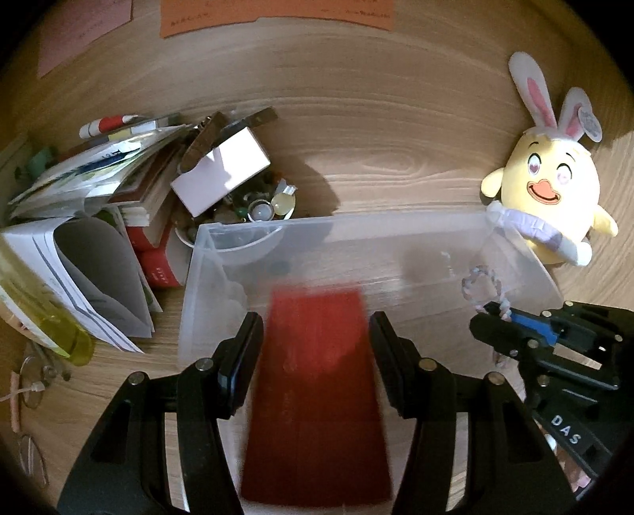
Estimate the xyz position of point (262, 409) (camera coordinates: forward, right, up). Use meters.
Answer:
(0.086, -0.023, -0.065)

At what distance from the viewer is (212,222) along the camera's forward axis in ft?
0.575

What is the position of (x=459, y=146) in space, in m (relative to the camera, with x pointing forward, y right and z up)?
(0.247, 0.181, 0.138)

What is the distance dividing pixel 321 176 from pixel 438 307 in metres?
0.178

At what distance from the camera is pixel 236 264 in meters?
0.171

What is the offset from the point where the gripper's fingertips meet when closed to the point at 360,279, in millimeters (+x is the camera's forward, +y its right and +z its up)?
(73, 38, 15)

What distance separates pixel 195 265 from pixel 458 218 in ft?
0.633

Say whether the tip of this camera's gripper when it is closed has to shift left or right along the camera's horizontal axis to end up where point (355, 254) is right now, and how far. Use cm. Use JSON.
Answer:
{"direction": "right", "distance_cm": 3.0}

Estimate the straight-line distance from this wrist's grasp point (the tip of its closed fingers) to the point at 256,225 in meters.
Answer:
0.069

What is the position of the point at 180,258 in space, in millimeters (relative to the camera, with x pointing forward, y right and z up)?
(188, -118, -3)

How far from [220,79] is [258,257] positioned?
6.44 inches

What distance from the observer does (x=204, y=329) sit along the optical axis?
11.2 centimetres

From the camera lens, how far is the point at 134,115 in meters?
0.155

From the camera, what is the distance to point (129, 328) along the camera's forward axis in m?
0.137

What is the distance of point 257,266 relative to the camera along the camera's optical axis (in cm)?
17.7

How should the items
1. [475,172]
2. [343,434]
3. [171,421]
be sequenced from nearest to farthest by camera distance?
[343,434] < [171,421] < [475,172]

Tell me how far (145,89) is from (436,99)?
0.968 ft

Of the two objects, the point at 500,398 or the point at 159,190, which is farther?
the point at 159,190

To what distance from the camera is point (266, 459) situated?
67 mm

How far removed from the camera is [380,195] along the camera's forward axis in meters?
0.286

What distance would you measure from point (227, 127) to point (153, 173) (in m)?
0.062

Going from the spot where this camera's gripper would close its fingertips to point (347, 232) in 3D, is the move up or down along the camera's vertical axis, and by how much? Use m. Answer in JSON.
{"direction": "up", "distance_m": 0.051}

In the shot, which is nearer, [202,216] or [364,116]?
[202,216]

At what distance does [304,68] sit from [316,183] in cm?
12.7

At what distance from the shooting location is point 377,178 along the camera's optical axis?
0.270 metres

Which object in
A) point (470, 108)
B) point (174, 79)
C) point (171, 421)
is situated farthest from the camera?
point (470, 108)

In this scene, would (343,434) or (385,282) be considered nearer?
(343,434)
